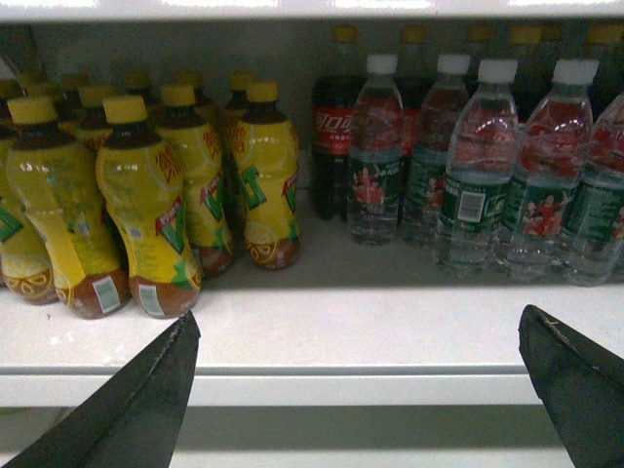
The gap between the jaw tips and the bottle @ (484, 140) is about 33 centimeters.
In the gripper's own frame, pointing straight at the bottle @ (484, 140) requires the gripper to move down.
